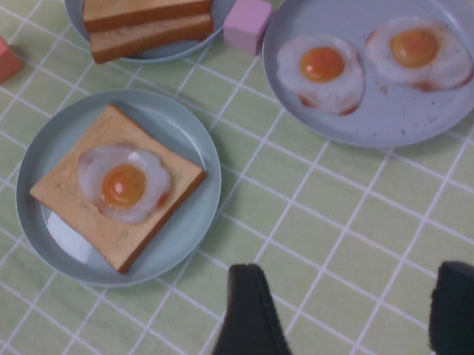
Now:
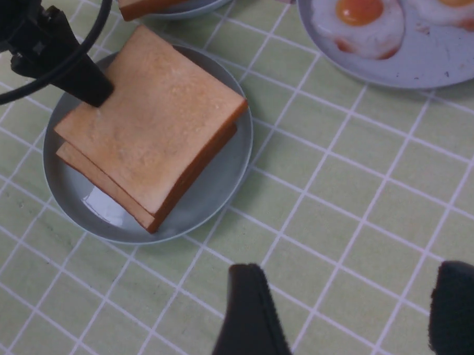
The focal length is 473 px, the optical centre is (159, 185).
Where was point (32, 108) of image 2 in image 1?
[6, 143]
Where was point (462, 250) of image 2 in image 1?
[411, 300]
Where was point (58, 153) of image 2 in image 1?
[31, 192]
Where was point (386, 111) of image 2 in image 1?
[346, 165]
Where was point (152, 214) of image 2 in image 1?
[123, 257]
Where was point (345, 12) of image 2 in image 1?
[309, 68]
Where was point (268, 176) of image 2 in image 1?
[235, 222]
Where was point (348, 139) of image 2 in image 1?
[310, 189]
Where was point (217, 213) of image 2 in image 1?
[186, 256]
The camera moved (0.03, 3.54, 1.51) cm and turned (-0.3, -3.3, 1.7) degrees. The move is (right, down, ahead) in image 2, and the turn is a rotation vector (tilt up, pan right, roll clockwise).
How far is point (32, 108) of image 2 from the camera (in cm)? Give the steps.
In image 1: (6, 143)
Lens distortion: small
Corrected for the turn = (6, 143) rotated by (0.3, 3.3, -1.7) degrees = (34, 145)
Shift in y = 145 - 108 = 37 px
Pixels from centre = 145 - 185 = -40 px
Depth = (focal length * move down - pixels from centre * move ahead) / shift = (473 * 3.54 - (-40) * 1.51) / 37 = (1674.42 - (-60.4)) / 37 = 1734.82 / 37 = 46.9 cm
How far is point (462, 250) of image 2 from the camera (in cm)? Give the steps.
In image 1: (411, 300)
Lens distortion: small
Corrected for the turn = (411, 300) rotated by (0.3, 3.3, -1.7) degrees = (450, 293)
Shift in y = 293 - 250 = 43 px
Pixels from centre = 293 - 185 = 108 px
Depth = (focal length * move down - pixels from centre * move ahead) / shift = (473 * 3.54 - 108 * 1.51) / 43 = (1674.42 - 163.08) / 43 = 1511.34 / 43 = 35.1 cm
